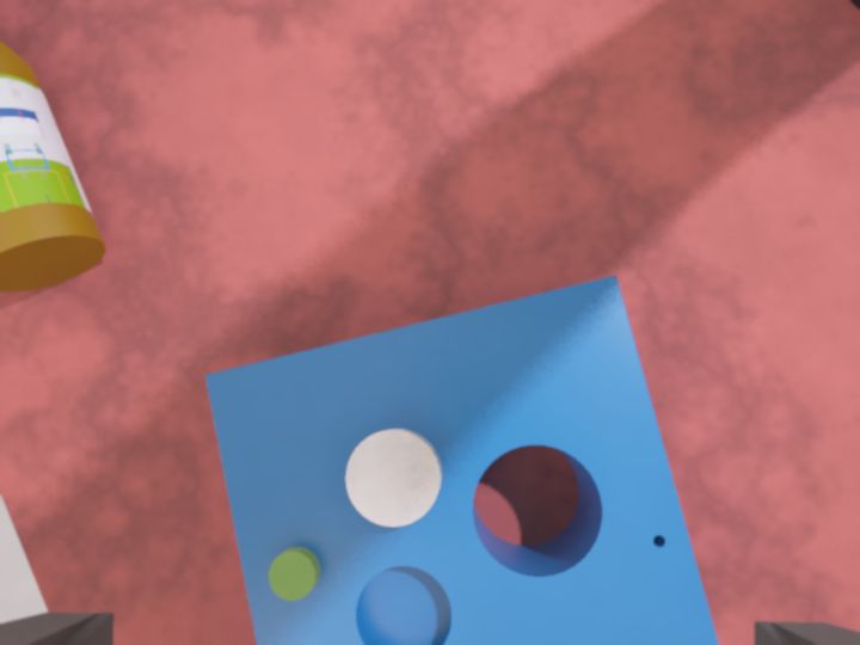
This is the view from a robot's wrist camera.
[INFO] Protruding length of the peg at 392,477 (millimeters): 13mm
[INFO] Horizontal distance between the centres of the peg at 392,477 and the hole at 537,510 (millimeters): 50mm
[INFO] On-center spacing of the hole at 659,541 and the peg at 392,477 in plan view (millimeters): 91mm
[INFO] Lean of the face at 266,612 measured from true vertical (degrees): 90°
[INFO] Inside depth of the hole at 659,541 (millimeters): 7mm
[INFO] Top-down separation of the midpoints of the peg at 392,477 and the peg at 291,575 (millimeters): 48mm
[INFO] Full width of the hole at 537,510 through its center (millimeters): 44mm
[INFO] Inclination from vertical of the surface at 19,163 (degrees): 51°
